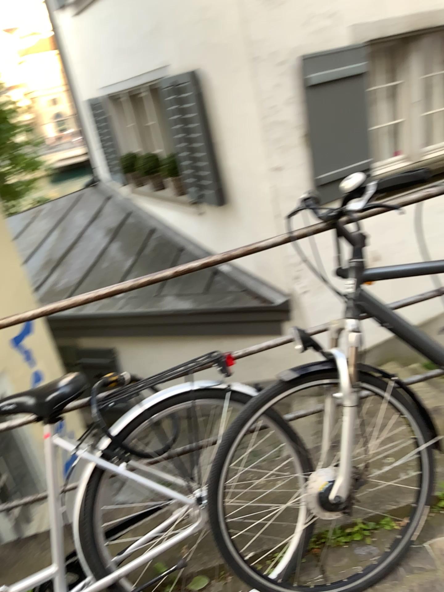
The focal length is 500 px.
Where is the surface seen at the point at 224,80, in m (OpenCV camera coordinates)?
(0.01, -1.79, 4.16)

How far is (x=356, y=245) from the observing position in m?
1.35

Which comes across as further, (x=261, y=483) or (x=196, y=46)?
(x=196, y=46)

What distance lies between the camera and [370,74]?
431 cm

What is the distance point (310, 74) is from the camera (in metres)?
3.95

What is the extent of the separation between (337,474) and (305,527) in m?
0.24

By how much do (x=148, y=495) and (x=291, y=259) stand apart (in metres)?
3.14

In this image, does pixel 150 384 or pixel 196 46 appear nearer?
pixel 150 384

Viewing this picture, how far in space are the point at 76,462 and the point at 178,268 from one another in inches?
24.2

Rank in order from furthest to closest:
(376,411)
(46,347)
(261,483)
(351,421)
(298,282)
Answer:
(298,282) > (46,347) > (376,411) > (261,483) > (351,421)

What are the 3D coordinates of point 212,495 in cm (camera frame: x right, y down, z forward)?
(-3, 55, 135)

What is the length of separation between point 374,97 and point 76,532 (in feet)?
13.9

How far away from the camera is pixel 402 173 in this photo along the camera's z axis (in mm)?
1075

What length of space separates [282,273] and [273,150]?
110cm

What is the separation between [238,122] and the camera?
4215mm

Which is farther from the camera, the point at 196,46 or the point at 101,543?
the point at 196,46

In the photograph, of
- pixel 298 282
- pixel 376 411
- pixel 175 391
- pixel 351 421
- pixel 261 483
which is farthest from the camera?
pixel 298 282

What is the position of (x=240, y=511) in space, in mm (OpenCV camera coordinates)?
(59, 721, 1648)

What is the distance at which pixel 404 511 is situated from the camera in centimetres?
164

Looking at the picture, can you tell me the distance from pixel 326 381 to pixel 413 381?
416mm

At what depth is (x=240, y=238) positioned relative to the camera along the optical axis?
16.2 feet

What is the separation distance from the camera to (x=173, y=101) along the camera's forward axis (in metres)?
4.86

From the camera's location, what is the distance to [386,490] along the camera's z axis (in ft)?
5.53
